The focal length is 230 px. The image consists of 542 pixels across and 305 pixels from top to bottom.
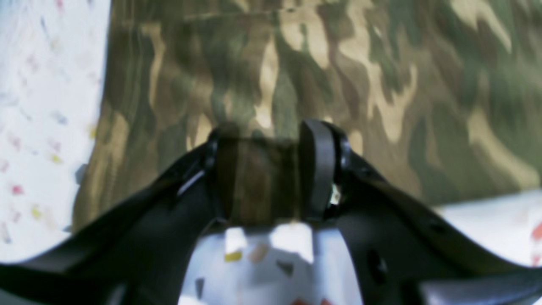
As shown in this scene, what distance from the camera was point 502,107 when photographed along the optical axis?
133mm

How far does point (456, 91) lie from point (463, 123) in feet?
0.068

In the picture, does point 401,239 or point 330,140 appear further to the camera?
point 330,140

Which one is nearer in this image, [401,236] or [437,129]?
[401,236]

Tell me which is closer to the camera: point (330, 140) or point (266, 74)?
point (330, 140)

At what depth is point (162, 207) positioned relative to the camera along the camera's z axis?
0.224 feet

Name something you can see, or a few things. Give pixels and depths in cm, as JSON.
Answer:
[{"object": "T-shirt", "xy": [296, 76], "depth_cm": 15.9}]

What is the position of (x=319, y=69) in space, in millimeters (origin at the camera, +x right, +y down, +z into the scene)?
(30, -58, 157)

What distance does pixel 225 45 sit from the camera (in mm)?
171

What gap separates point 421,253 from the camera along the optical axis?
0.178 ft

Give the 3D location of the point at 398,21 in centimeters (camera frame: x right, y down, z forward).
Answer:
(8.4, -9.1, 15.6)

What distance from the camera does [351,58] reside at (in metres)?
0.156

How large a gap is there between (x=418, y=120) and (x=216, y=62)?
14.3 centimetres

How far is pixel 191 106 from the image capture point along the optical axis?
165mm

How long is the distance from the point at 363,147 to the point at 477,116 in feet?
0.227

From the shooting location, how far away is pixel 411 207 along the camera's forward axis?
0.216ft

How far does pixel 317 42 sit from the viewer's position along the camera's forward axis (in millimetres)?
161

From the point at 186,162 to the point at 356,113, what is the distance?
10.9 centimetres
